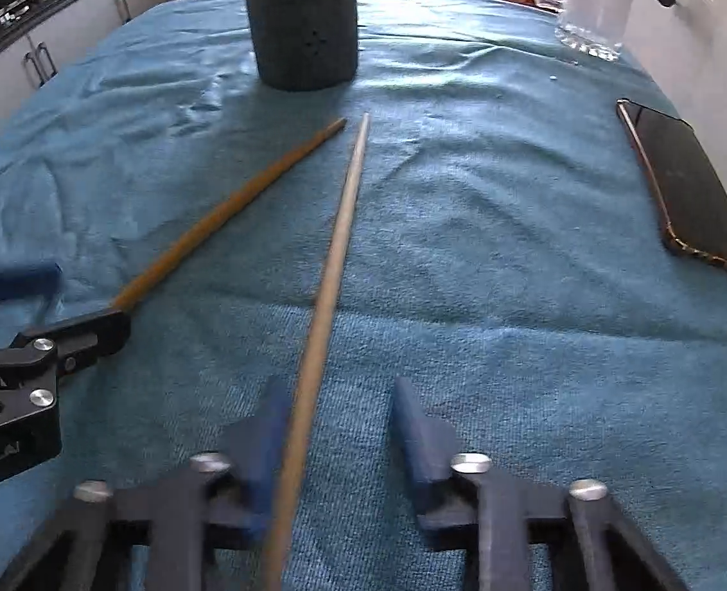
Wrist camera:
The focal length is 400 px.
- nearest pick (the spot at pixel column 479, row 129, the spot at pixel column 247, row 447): spot at pixel column 247, row 447
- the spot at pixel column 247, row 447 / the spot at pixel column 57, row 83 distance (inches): 19.5
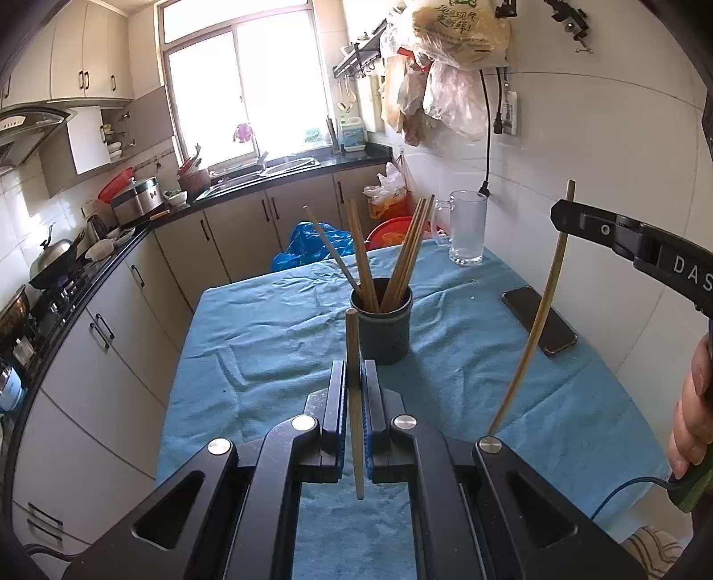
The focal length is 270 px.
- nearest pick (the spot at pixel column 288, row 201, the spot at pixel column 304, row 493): spot at pixel column 304, row 493
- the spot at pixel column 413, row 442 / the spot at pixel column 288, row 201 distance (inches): 58.3
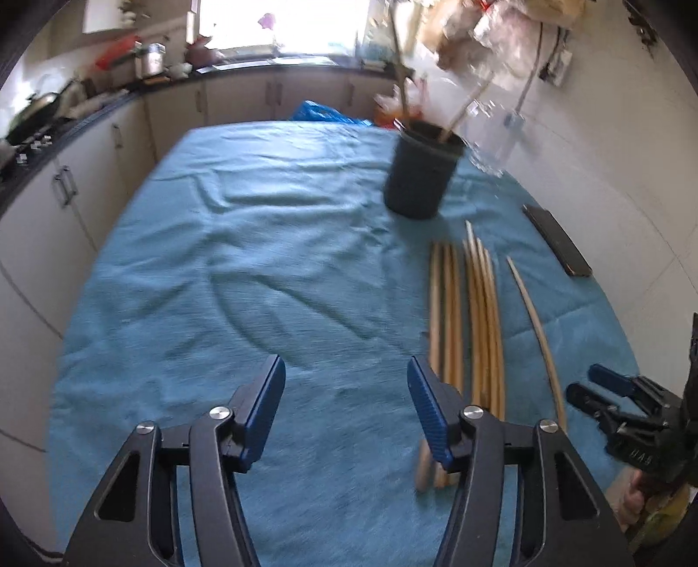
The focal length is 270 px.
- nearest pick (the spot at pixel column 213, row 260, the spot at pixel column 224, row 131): spot at pixel column 213, row 260
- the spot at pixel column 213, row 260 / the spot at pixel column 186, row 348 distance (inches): 3.5
